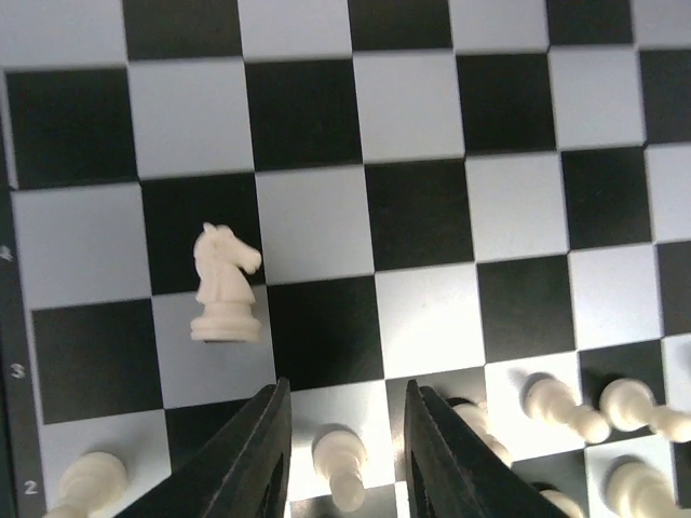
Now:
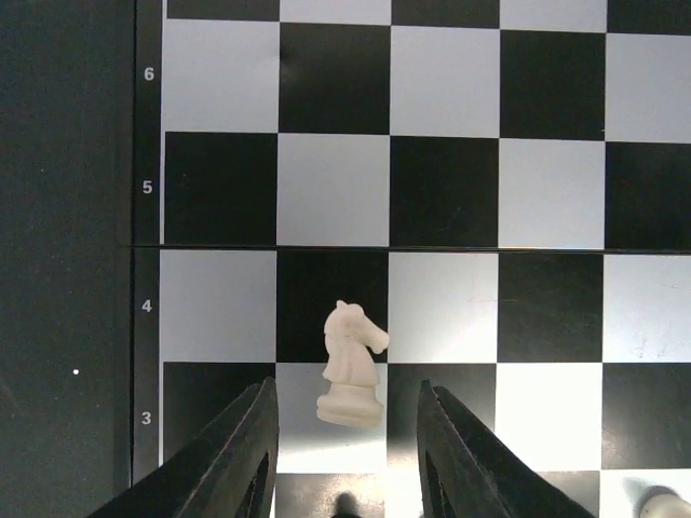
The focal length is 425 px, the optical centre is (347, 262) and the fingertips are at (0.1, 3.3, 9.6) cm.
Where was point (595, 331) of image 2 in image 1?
[465, 234]
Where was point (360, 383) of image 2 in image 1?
[232, 300]
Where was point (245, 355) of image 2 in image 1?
[119, 293]
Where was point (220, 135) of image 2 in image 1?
[65, 71]
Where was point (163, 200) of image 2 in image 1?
[11, 141]
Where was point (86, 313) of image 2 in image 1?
out of view
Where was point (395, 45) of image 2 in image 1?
out of view
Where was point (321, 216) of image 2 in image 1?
[182, 144]
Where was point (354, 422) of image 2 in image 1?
[228, 336]
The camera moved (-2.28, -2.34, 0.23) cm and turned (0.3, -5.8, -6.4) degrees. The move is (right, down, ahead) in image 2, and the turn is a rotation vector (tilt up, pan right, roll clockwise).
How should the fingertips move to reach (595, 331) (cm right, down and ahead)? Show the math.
In image 1: (465, 234)
Lens distortion: small
Corrected for the turn = (465, 234) rotated by (-0.3, 5.8, 6.4) degrees = (515, 252)
Shift in x = 515 - 595 = -80 px
Pixels from centre = 515 - 347 = 168 px
Depth = (focal length * move right - pixels from centre * move ahead) / shift = (425 * (-2.28) - 168 * 0.23) / (-80) = (-969 - 38.64) / (-80) = -1007.64 / (-80) = 12.6 cm
Right of the camera: about 7.5 cm
Down from the camera: about 2.1 cm
Offset = (right, down, depth) - fingertips = (7.5, 2.1, 12.6) - (0.1, 3.3, 9.6) = (7.4, -1.2, 3.0) cm
Between the fingers? no
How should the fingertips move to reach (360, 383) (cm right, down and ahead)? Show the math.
In image 1: (232, 300)
Lens distortion: small
Corrected for the turn = (232, 300) rotated by (-0.3, 5.8, 6.4) degrees = (273, 291)
Shift in y = 291 - 383 = -92 px
Pixels from centre = 291 - 262 = 29 px
Depth = (focal length * move down - pixels from centre * move ahead) / shift = (425 * (-2.34) - 29 * 0.23) / (-92) = (-994.5 - 6.67) / (-92) = -1001.17 / (-92) = 10.9 cm
Right of the camera = (x - centre x) * depth / focal length = (360 - 347) * 10.9 / 425 = 0.3 cm
Down from the camera = (y - centre y) * depth / focal length = (383 - 262) * 10.9 / 425 = 3.1 cm
Offset = (right, down, depth) - fingertips = (0.3, 3.1, 10.9) - (0.1, 3.3, 9.6) = (0.2, -0.2, 1.3) cm
Between the fingers? maybe
